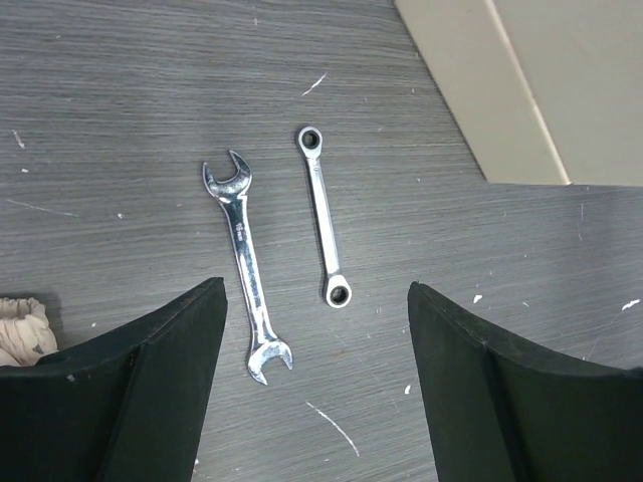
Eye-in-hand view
**Question:** Could you estimate how far the thin pale stick seen at (335, 425) is from the camera, in m? Roughly is fine. Just the number.
**Answer:** 0.33

**Question:** What is the Euclidean distance between the open-ended wrench seen at (247, 269) and the spot at pixel (370, 268), in m? Roughly is fine. Just the number.
**Answer:** 0.10

**Question:** i need the depth for the open-ended wrench seen at (247, 269)
Answer in m. Roughly is fine. Just the number.
**Answer:** 0.28

**Question:** Checking: how far is the spot at pixel (370, 268) from my camera right now, in m? Roughly is fine. Just the number.
**Answer:** 0.32

